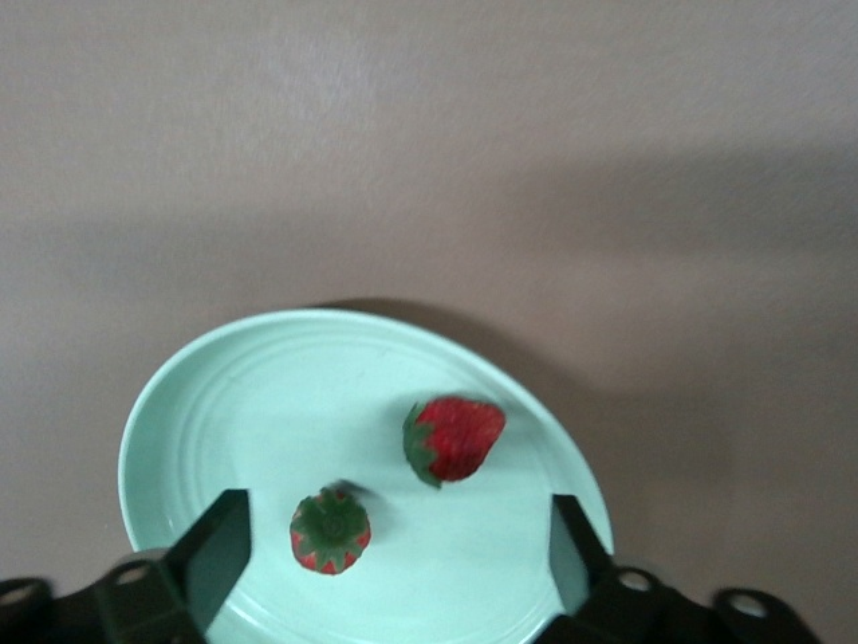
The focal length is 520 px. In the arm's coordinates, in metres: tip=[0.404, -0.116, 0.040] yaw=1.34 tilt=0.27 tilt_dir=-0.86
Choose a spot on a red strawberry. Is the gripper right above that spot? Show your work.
Red strawberry: at (451, 432)
Where the gripper would land: (413, 485)
Error right in the picture ≈ 0.013 m
Error up in the picture ≈ 0.022 m
Picture right, in the arm's axes = (cos(yaw), sin(yaw)) = (cos(1.34), sin(1.34)) = (0.229, 0.973)
Picture up, in the arm's axes = (-sin(yaw), cos(yaw)) = (-0.973, 0.229)
Move = error right × picture right + error up × picture up = 0.013 × (0.229, 0.973) + 0.022 × (-0.973, 0.229) = (-0.018, 0.018) m
New position = tip + move = (0.404, -0.116) + (-0.018, 0.018) = (0.386, -0.098) m
Distance to move = √((-0.018)² + 0.018²) = 0.025 m
Lined up (within 0.02 m)? 0.025 ≥ 0.02, so no
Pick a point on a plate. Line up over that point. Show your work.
Plate: at (284, 403)
Where the gripper would land: (413, 485)
Error right in the picture ≈ -0.057 m
Error up in the picture ≈ 0.017 m
Picture right, in the arm's axes = (cos(yaw), sin(yaw)) = (cos(1.34), sin(1.34)) = (0.229, 0.973)
Picture up, in the arm's axes = (-sin(yaw), cos(yaw)) = (-0.973, 0.229)
Move = error right × picture right + error up × picture up = -0.057 × (0.229, 0.973) + 0.017 × (-0.973, 0.229) = (-0.030, -0.052) m
New position = tip + move = (0.404, -0.116) + (-0.030, -0.052) = (0.374, -0.168) m
Distance to move = √((-0.030)² + (-0.052)²) = 0.060 m
Already lined up (within 0.02 m)? 0.060 ≥ 0.02, so no
